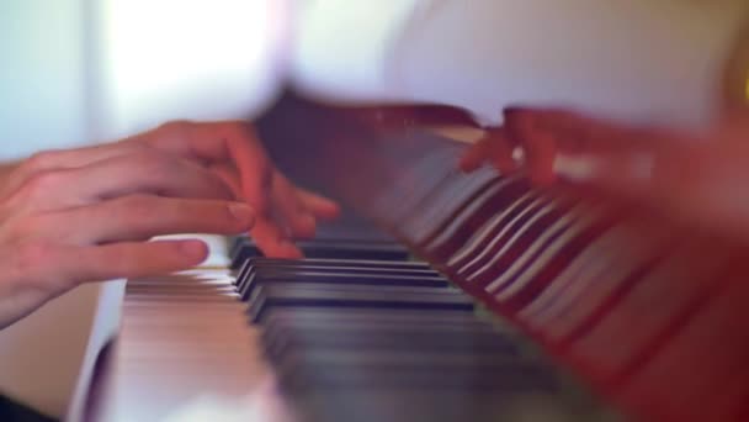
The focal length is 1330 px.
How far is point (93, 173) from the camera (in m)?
0.543
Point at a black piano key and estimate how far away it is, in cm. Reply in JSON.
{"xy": [413, 373], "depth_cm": 43.0}
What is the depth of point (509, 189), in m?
0.461
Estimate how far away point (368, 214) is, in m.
0.595
